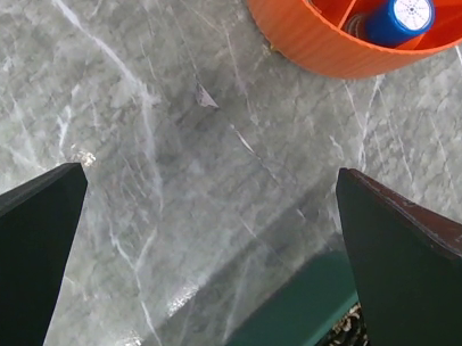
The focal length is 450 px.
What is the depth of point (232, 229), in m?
0.31
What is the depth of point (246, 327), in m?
0.30
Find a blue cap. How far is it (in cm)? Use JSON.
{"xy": [404, 17], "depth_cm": 23.7}
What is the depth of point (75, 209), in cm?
14.1
